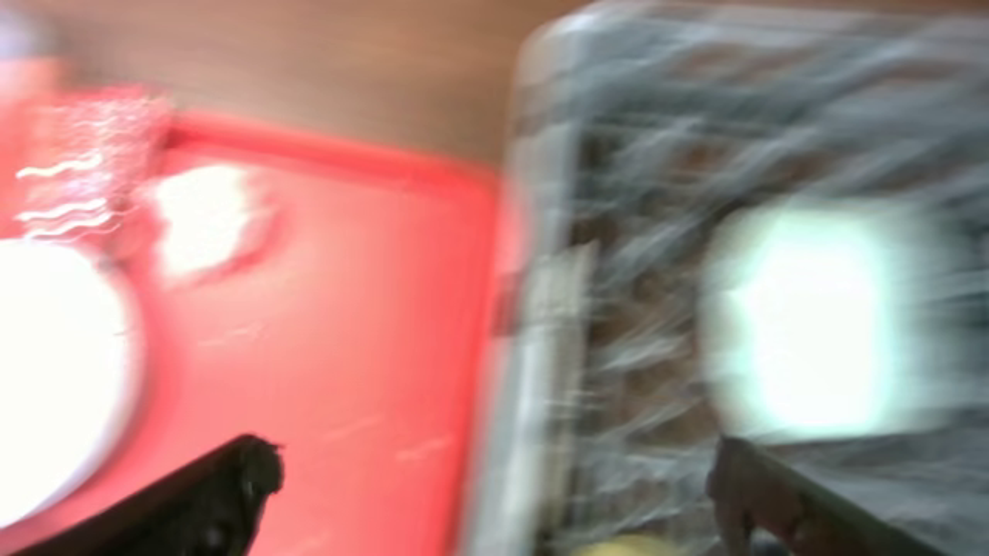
Q: Q: lateral offset of the red snack wrapper at x=98, y=130 from the end effector's fingertips.
A: 27.5 centimeters to the left.
Q: Check the wrist cam and decide if the hand goes up or down to aim at the red snack wrapper at x=98, y=130.
A: Up.
